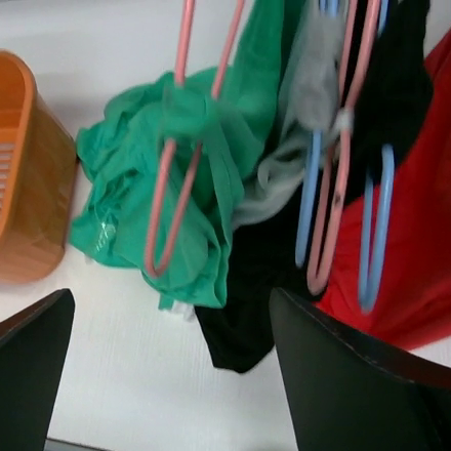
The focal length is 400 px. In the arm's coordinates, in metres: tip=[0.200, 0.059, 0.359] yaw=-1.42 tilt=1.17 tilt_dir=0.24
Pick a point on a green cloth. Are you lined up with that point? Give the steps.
Green cloth: pixel (118, 151)
Going straight down, the gripper lands at: (235, 341)
Gap right in the picture ≈ -0.136 m
Gap up in the picture ≈ 0.241 m
Picture right, in the arm's axes = (cos(yaw), sin(yaw)) = (cos(-1.42), sin(-1.42)) = (0.150, -0.989)
Picture up, in the arm's axes = (-sin(yaw), cos(yaw)) = (0.989, 0.150)
Move = gap right × picture right + gap up × picture up = -0.136 × (0.150, -0.989) + 0.241 × (0.989, 0.150) = (0.218, 0.171) m
New position = tip + move = (0.200, 0.059) + (0.218, 0.171) = (0.418, 0.230) m
Distance to move = √(0.218² + 0.171²) = 0.277 m
Lined up (within 0.02 m)? 0.277 ≥ 0.02, so no
